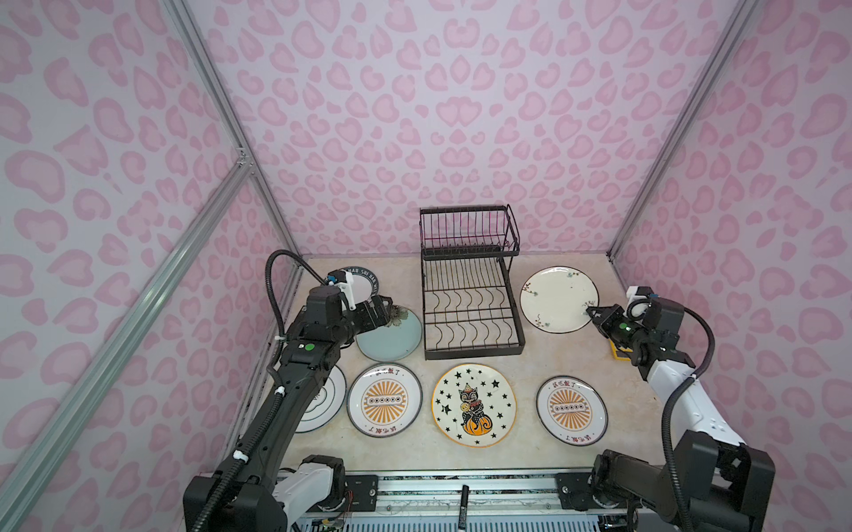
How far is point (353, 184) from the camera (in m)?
1.043
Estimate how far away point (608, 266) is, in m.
1.212
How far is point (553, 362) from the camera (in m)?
0.965
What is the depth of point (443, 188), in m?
1.059
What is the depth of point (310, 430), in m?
0.828
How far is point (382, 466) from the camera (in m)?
0.796
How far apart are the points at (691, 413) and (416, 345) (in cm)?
65.1
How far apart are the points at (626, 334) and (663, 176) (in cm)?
56.9
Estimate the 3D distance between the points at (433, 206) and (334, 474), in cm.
80.4
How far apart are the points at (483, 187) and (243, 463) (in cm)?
92.1
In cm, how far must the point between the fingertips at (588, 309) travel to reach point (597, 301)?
3.1
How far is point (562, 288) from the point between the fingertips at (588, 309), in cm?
9.4
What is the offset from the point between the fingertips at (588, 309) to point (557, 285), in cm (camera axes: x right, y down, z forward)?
-5.1, -6.0, 7.7
